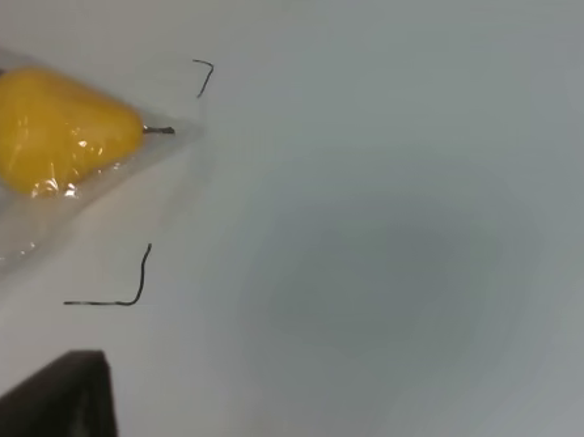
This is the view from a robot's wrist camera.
Prompt: how much to nudge the hand left or right for the pear at (53, 130)
Response: Left 208 mm

Prompt: Report the distance the pear at (53, 130) lies ahead of the fingertips along the gripper's heading.
Response: 375 mm

